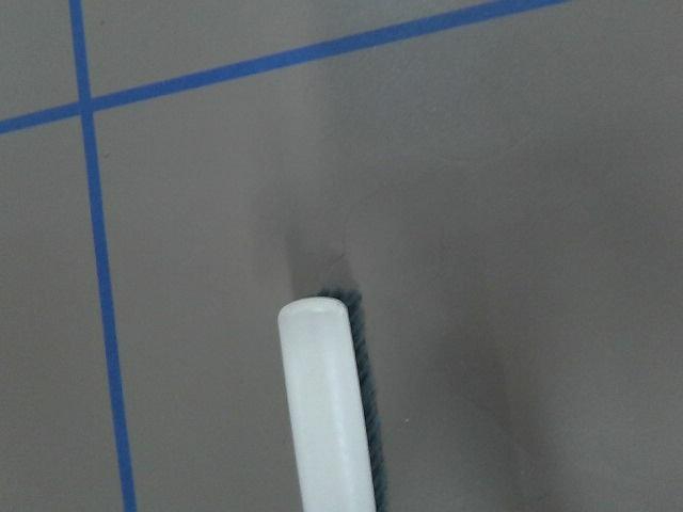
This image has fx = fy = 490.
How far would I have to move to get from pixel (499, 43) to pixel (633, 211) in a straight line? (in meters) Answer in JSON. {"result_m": 0.122}
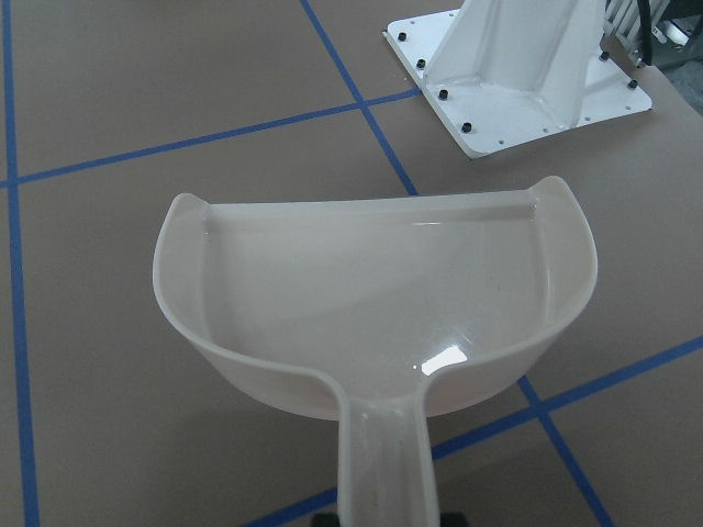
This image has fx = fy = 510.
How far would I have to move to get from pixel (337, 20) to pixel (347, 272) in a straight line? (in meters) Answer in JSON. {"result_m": 0.551}
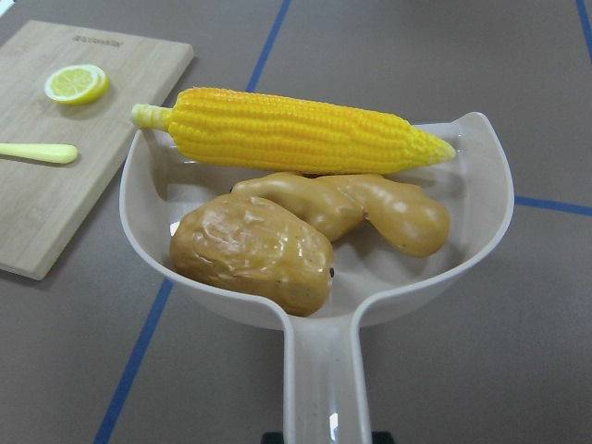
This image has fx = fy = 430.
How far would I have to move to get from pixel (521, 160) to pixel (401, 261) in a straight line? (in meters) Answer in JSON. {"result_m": 0.260}
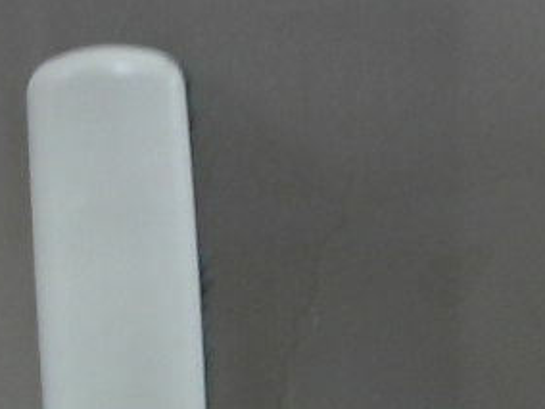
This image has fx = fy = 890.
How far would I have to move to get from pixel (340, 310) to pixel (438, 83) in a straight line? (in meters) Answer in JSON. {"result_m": 0.075}
